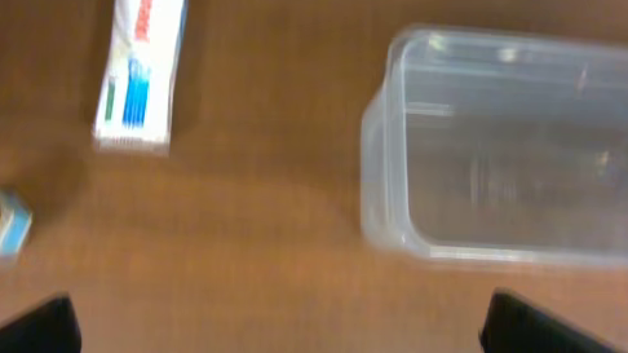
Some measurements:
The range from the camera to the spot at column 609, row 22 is 41.5 cm.
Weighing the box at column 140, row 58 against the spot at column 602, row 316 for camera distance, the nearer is the box at column 140, row 58.
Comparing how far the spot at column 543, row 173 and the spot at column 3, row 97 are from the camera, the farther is the spot at column 543, row 173.
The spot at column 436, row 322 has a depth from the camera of 31.8 cm.
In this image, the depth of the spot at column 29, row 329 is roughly 7.4 cm.
